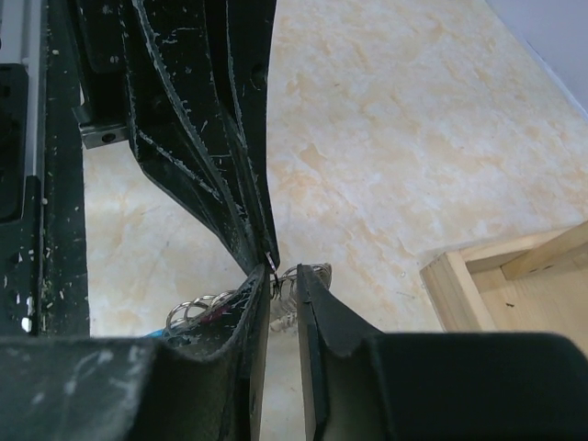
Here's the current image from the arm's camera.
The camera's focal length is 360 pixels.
> From where this photo was taken, how far away is point (116, 175)?
14.3 inches
> From where this photo was taken, how far away is point (416, 101)?
19.8 inches
> From where this photo was taken, how far away is point (304, 121)?
17.5 inches
> From where this photo was taken, how far away is point (60, 102)?
15.9 inches
> From where this photo was taken, how far away is point (554, 89)?
22.8 inches
> From where this photo was taken, how far away is point (161, 210)?
13.9 inches
